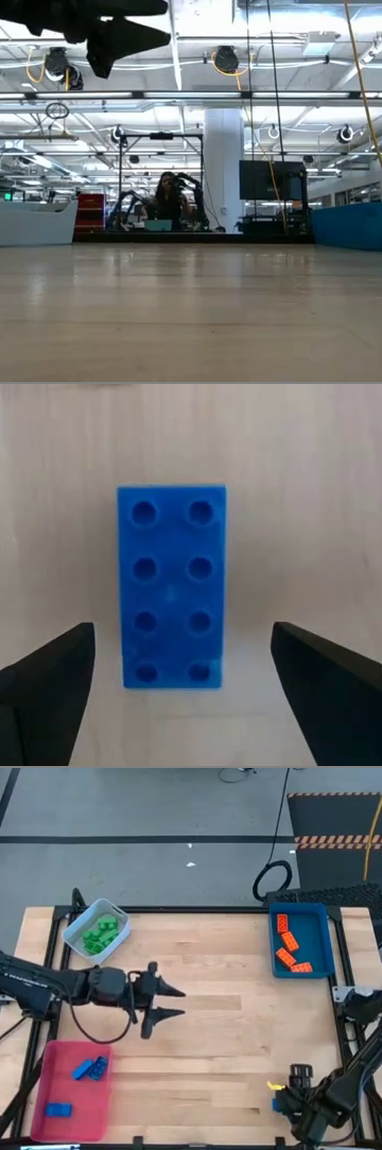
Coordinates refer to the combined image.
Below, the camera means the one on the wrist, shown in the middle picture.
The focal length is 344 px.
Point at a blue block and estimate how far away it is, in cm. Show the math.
Location: (171, 586)
Endpoints: (172, 486), (172, 687)
Apparent span = 687 - 486 = 201 px
Actual span ≈ 6.3 cm
Depth = focal length * actual span / apparent span = 344 * 6.3 / 201 = 10.8 cm
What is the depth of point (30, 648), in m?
0.14
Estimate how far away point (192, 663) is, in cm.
10.9
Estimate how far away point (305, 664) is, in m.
0.09
